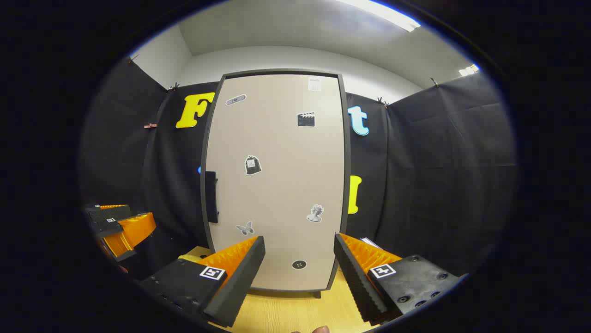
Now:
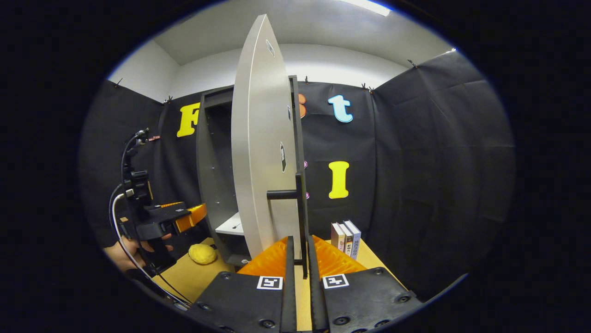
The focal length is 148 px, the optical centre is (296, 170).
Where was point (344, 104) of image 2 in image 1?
[361, 116]
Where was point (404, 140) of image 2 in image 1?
[417, 158]
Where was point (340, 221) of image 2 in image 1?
hidden
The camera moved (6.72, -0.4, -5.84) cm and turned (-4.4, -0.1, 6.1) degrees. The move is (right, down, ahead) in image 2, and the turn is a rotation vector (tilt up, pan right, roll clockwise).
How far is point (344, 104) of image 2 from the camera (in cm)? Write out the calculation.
Match in image 1: (361, 116)
Lens distortion: too large to triangulate
Depth by eye ≈ 108.6 cm
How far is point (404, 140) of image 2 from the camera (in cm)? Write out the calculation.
Match in image 1: (417, 158)
Lens distortion: too large to triangulate
Depth by eye ≈ 80.0 cm
